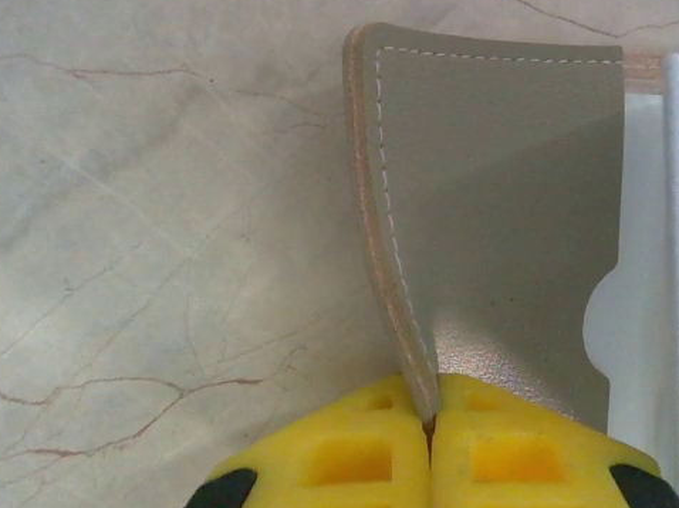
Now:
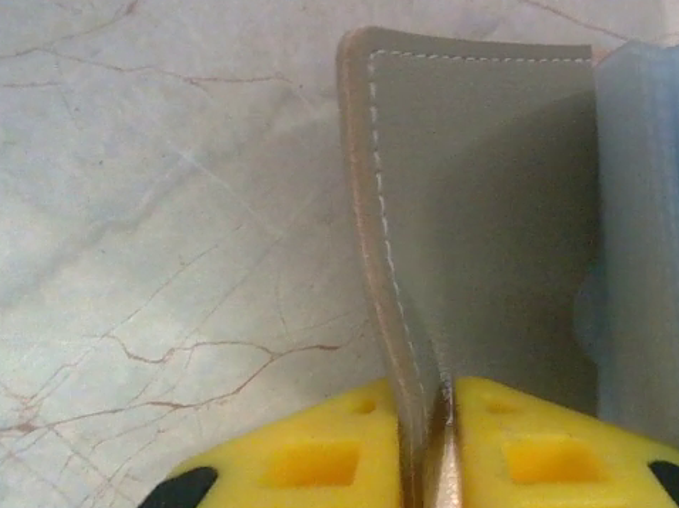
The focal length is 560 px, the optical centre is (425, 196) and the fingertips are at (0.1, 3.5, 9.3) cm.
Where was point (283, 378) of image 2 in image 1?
[194, 417]
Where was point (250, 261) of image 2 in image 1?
[153, 285]
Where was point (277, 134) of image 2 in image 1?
[184, 136]
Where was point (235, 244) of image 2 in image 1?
[133, 265]
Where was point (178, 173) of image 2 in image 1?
[61, 183]
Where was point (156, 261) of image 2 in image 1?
[36, 287]
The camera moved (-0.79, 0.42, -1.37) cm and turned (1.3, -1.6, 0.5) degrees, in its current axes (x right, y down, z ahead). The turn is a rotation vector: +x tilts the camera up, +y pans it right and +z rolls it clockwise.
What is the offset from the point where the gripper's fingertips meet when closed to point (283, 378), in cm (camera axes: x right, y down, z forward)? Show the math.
In image 1: (194, 417)
Lens distortion: small
With the camera's turn undone = (194, 417) rotated by (-1.3, 1.6, -0.5) degrees = (212, 431)
Disparity in x = 212 - 283 = -71 px
Pixels from centre = 212 - 425 = -213 px
Depth = (focal length · move right - pixels from centre · move ahead) / disparity = (560 · (-0.79) - (-213) · (-1.37)) / (-71) = (-442.4 - 291.81) / (-71) = -734.21 / (-71) = 10.3 cm
Right of the camera = (x - centre x) · depth / focal length = (283 - 425) · 10.3 / 560 = -2.6 cm
Down from the camera = (y - centre y) · depth / focal length = (378 - 196) · 10.3 / 560 = 3.3 cm
Offset = (right, down, depth) - fingertips = (-2.6, 3.3, 10.3) - (0.1, 3.5, 9.3) = (-2.7, -0.2, 1.0) cm
Would the fingertips close on that exact spot? maybe
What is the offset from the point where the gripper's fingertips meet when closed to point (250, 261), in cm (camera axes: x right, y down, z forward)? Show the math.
In image 1: (153, 285)
Lens distortion: small
With the camera's turn undone = (153, 285) rotated by (-1.3, 1.6, -0.5) degrees = (172, 299)
Disparity in x = 172 - 250 = -78 px
Pixels from centre = 172 - 425 = -253 px
Depth = (focal length · move right - pixels from centre · move ahead) / disparity = (560 · (-0.79) - (-253) · (-1.37)) / (-78) = (-442.4 - 346.61) / (-78) = -789.01 / (-78) = 10.1 cm
Right of the camera = (x - centre x) · depth / focal length = (250 - 425) · 10.1 / 560 = -3.2 cm
Down from the camera = (y - centre y) · depth / focal length = (261 - 196) · 10.1 / 560 = 1.2 cm
Offset = (right, down, depth) - fingertips = (-3.2, 1.2, 10.1) - (0.1, 3.5, 9.3) = (-3.3, -2.3, 0.8) cm
Would the fingertips close on that exact spot? no
